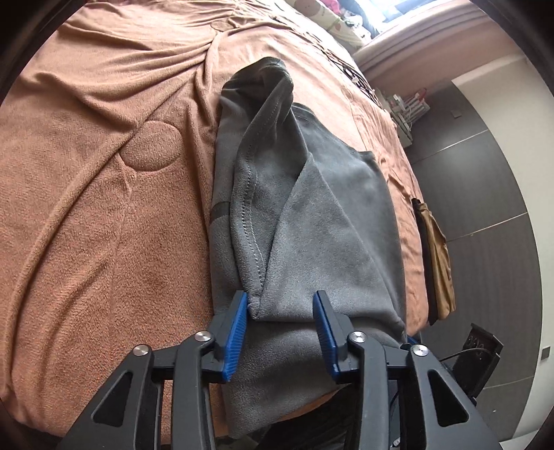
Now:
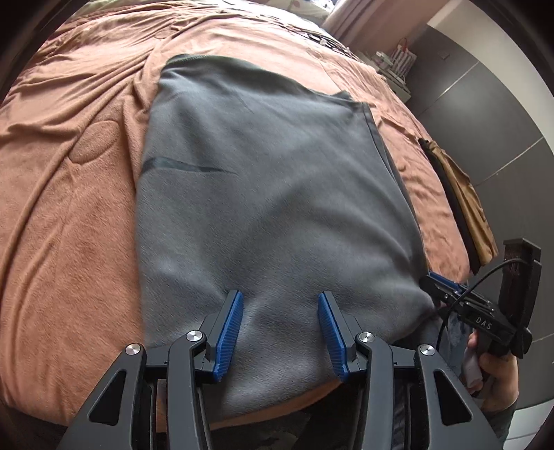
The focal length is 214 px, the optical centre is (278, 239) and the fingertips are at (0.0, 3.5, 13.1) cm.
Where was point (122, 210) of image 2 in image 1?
[191, 245]
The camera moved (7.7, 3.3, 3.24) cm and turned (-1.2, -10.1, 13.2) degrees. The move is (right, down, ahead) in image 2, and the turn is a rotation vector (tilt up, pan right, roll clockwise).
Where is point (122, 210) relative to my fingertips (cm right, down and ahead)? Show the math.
In image 1: (191, 245)
Lens distortion: too large to triangulate
Estimated depth ≈ 12.1 cm
Right of the camera ≈ -11.0 cm
Down from the camera ≈ -2.1 cm
From the fingertips = (right, down, depth) − fingertips = (-11.0, -2.1, 12.1) − (0.0, 3.5, 13.1) = (-11.0, -5.6, -1.0) cm
Between the fingers? no
